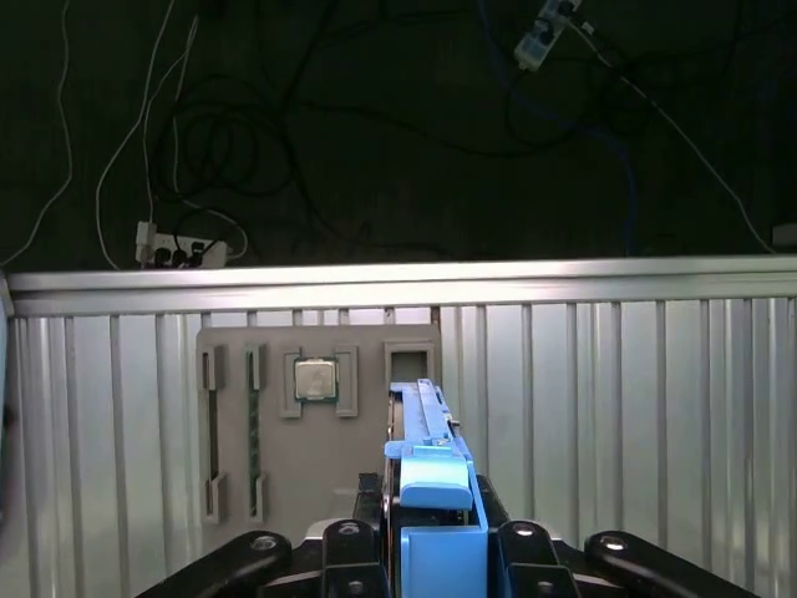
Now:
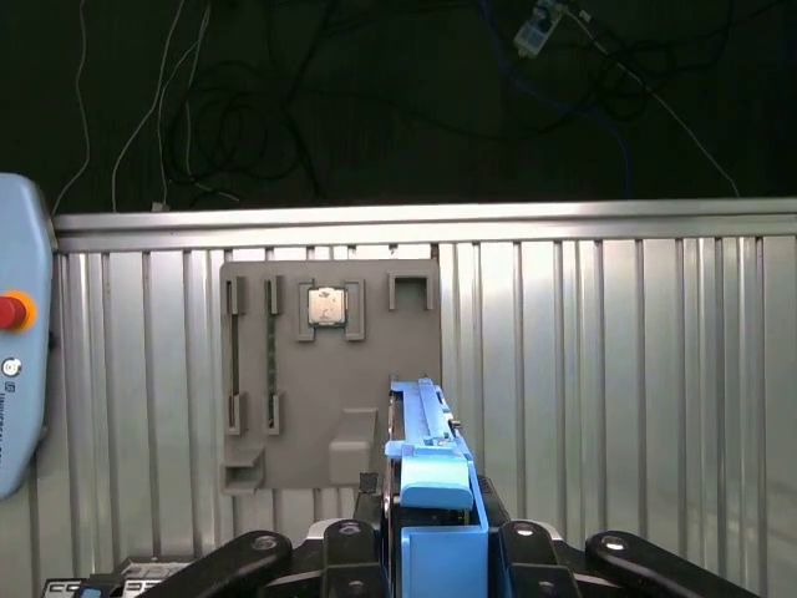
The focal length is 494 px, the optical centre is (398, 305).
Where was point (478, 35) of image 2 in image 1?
[477, 47]
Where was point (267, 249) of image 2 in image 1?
[249, 313]
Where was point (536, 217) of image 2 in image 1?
[547, 277]
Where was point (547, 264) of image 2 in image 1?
[560, 329]
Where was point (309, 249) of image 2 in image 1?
[296, 313]
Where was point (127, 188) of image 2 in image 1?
[111, 207]
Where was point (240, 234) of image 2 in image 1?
[220, 296]
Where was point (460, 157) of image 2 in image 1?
[458, 174]
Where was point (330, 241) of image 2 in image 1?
[320, 303]
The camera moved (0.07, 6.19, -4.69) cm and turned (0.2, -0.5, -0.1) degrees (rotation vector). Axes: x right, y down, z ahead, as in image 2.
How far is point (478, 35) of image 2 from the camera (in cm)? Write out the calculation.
Same point in image 1: (477, 47)
Lens distortion: small
With the camera's turn undone = (477, 47) rotated by (-0.2, 0.5, 0.1) degrees = (482, 49)
Disparity in y = 49 - 35 = 14 px
Pixels from centre = 49 - 305 = -256 px
Depth = (focal length * move down - pixels from centre * move ahead) / disparity = (494 * 6.19 - (-256) * (-4.69)) / 14 = (3057.86 - 1200.64) / 14 = 1857.22 / 14 = 132.7 cm
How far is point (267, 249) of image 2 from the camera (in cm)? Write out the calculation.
Same point in image 1: (249, 313)
Lens distortion: small
With the camera's turn undone = (249, 313) rotated by (-0.2, 0.5, 0.1) degrees = (254, 314)
Disparity in y = 314 - 249 = 65 px
Pixels from centre = 314 - 305 = 9 px
Depth = (focal length * move down - pixels from centre * move ahead) / disparity = (494 * 6.19 - 9 * (-4.69)) / 65 = (3057.86 - (-42.21)) / 65 = 3100.07 / 65 = 47.7 cm
